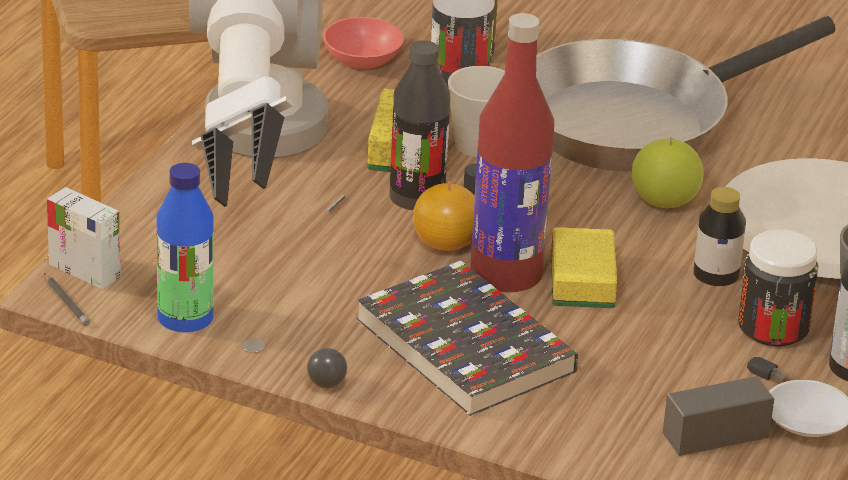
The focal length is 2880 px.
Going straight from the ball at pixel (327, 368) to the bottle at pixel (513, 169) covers 0.28 metres.
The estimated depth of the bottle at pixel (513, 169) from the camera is 2.90 metres.
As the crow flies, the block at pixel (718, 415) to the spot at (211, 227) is 0.53 metres.
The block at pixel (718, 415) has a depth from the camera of 2.75 metres.
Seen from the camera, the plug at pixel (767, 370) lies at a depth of 2.86 metres.
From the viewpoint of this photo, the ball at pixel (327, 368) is 2.80 metres away.
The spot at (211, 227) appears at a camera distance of 2.85 metres.
